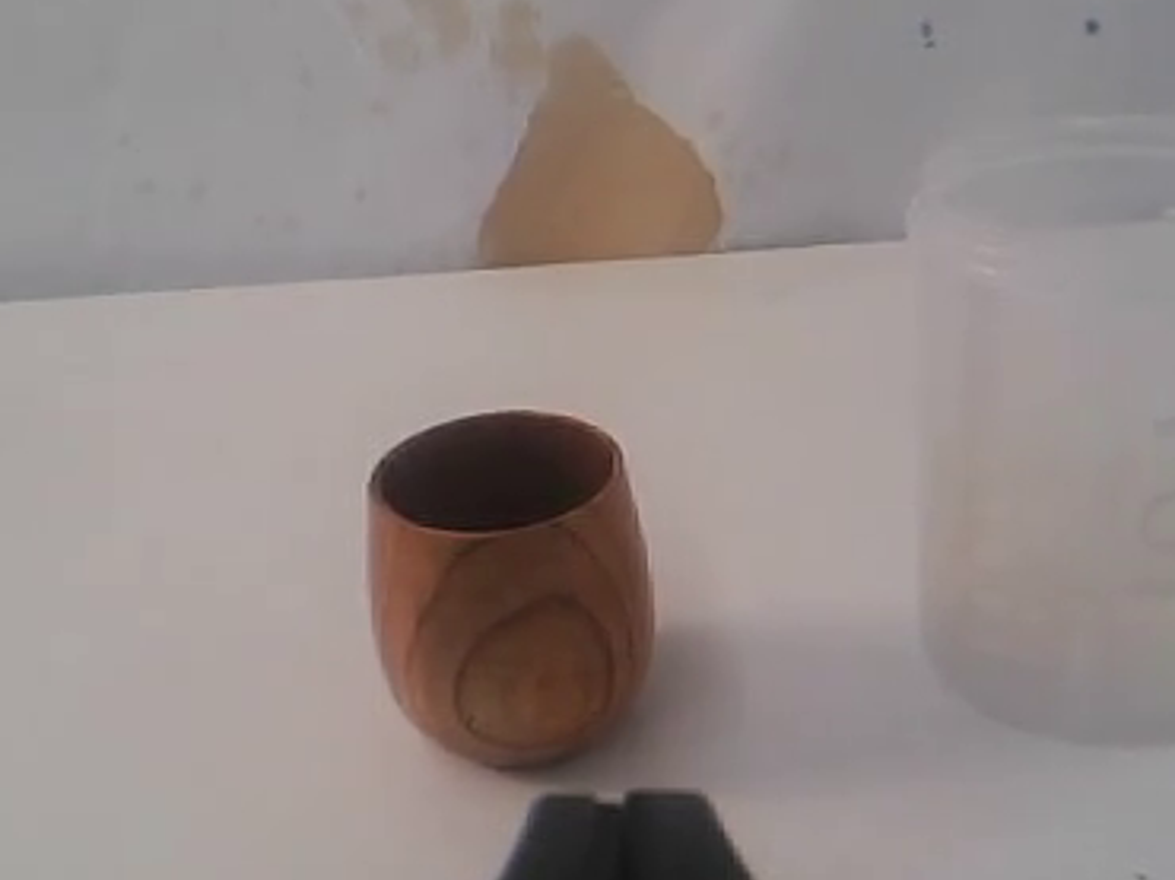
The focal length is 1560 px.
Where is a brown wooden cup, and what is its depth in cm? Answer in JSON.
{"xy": [506, 586], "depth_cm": 37.3}
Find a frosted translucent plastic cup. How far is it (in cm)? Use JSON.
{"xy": [1119, 424], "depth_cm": 36.0}
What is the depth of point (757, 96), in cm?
70.5
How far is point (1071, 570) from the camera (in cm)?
38.2
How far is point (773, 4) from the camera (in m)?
0.69
